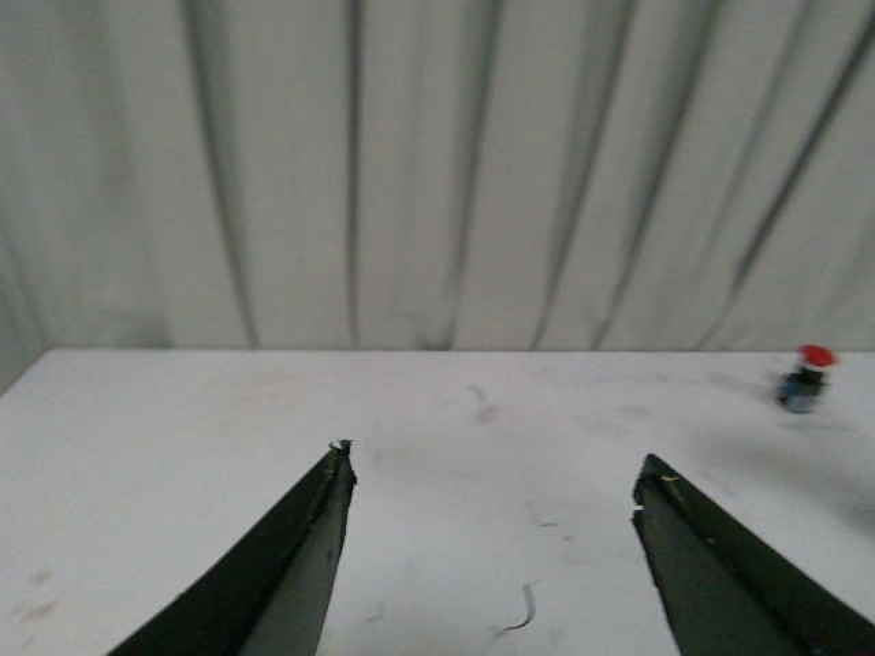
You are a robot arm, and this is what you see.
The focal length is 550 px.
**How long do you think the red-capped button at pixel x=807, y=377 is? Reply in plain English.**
I'd guess 8 centimetres.

